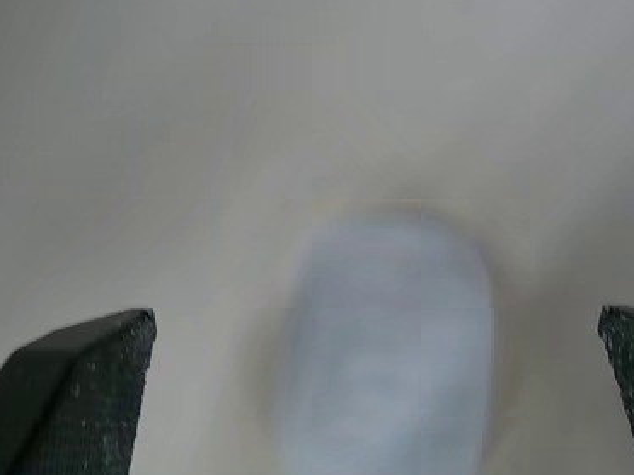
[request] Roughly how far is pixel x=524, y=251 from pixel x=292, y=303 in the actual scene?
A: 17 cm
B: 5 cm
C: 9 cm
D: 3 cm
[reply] B
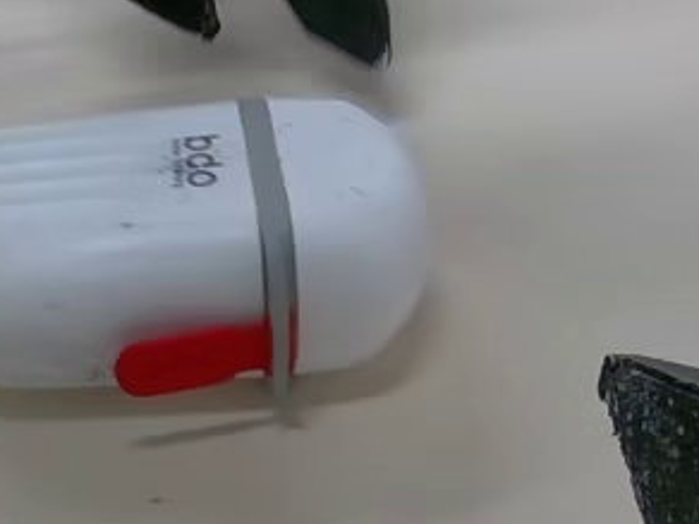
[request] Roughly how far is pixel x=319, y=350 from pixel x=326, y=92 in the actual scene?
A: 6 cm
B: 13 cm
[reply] B
